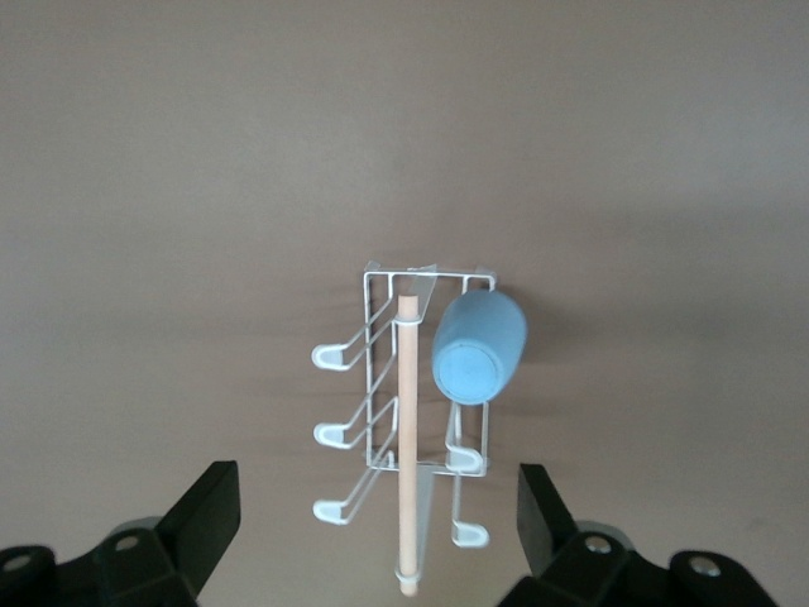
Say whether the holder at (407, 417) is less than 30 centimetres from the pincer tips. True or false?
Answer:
True.
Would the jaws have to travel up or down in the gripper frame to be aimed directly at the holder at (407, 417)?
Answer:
down
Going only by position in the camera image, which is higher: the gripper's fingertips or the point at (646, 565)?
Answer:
The gripper's fingertips.
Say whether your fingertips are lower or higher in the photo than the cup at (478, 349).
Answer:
Lower.
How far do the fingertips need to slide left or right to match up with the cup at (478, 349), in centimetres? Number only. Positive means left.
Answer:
-6.0
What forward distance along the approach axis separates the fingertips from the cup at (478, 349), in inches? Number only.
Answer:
7.5
